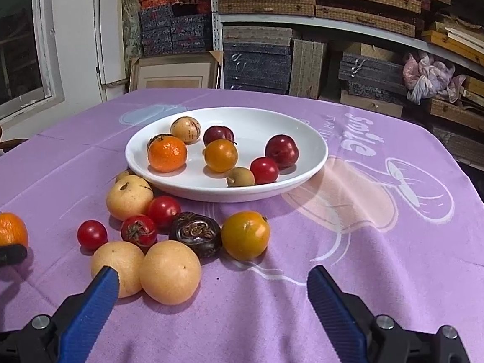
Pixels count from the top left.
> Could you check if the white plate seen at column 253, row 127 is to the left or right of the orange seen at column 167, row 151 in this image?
Right
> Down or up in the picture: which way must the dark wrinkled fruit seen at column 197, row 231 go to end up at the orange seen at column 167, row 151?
Up
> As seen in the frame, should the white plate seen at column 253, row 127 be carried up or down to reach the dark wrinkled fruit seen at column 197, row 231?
Down
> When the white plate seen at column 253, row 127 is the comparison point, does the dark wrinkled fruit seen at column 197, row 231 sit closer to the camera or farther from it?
Closer
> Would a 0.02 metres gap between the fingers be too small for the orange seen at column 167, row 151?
Yes
